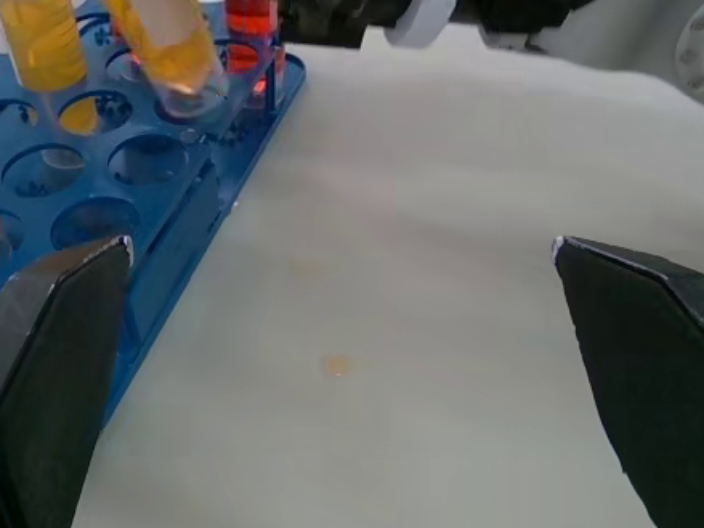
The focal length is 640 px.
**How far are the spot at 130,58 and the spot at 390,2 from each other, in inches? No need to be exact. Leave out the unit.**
5

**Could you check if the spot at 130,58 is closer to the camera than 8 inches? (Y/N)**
N

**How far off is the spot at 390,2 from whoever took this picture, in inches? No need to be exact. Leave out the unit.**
7

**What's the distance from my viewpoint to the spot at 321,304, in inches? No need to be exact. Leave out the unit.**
10

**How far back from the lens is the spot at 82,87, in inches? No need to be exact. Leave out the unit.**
10

